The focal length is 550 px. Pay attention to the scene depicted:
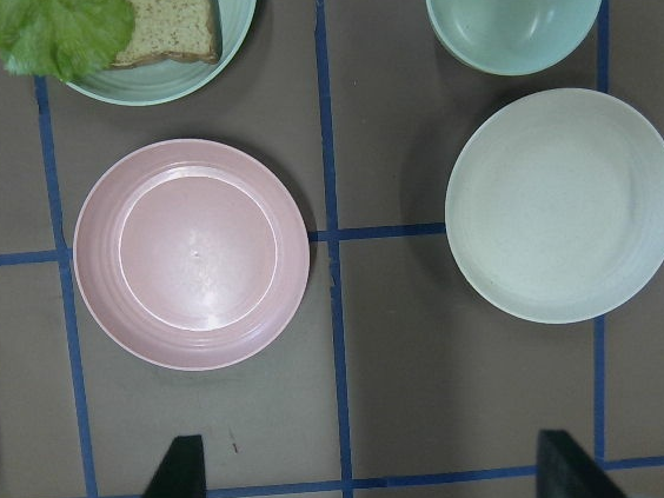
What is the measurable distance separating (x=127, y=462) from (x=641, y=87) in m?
0.581

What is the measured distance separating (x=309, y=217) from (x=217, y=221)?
0.082m

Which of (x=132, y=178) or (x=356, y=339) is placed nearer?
(x=132, y=178)

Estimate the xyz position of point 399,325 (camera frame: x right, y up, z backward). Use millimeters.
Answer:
(63, -71, -506)

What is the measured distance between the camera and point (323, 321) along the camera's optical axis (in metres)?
0.504

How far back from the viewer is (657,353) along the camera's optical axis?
51.6cm

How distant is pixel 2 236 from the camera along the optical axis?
48.6 cm

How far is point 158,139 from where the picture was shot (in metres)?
0.479

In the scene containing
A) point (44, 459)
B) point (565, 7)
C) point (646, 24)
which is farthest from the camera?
point (44, 459)

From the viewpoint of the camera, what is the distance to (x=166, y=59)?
45.8 centimetres

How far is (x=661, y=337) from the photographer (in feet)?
1.684

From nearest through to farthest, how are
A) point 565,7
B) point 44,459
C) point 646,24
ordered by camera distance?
1. point 565,7
2. point 646,24
3. point 44,459

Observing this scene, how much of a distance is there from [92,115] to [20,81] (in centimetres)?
6.7

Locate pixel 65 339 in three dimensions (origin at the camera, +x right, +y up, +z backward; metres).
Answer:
(-0.246, -0.084, -0.500)

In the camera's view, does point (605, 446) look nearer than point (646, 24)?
No

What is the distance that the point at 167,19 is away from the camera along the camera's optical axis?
0.435 m

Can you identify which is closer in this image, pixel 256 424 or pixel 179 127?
pixel 179 127

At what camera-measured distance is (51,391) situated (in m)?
0.506

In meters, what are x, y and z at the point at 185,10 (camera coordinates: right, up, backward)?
(-0.117, 0.192, -0.436)

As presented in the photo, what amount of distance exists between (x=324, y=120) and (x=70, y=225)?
24.6 cm

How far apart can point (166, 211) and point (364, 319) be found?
0.204m

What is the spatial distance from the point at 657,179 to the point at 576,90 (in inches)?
4.26

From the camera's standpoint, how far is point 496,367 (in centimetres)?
51.3
